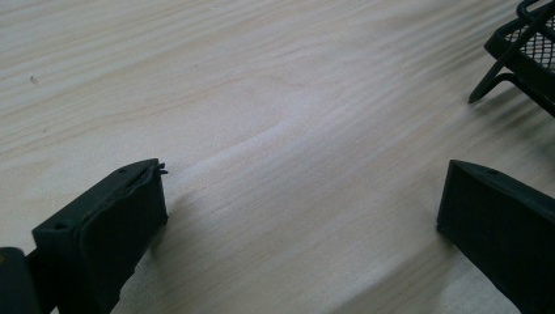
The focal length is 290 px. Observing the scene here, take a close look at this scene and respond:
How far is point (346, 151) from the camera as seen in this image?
113 mm

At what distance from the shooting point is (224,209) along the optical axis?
4.10 inches

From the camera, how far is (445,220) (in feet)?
0.30

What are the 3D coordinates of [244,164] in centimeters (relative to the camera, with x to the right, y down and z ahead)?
(-1.3, 0.3, 11.1)

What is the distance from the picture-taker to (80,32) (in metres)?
0.14

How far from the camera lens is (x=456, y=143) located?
11.5 centimetres

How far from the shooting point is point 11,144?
0.369ft

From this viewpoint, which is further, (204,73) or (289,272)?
(204,73)

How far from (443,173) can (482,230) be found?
48 mm

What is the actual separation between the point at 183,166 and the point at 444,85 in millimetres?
118

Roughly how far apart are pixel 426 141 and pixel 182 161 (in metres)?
0.10

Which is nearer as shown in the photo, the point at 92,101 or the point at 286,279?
the point at 286,279

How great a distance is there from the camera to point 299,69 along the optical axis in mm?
130

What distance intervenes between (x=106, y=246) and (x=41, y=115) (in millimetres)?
91

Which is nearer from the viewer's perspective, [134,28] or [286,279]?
[286,279]

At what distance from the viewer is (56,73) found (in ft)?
0.42

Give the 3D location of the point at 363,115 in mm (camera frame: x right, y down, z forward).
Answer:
(36, -18, 120)
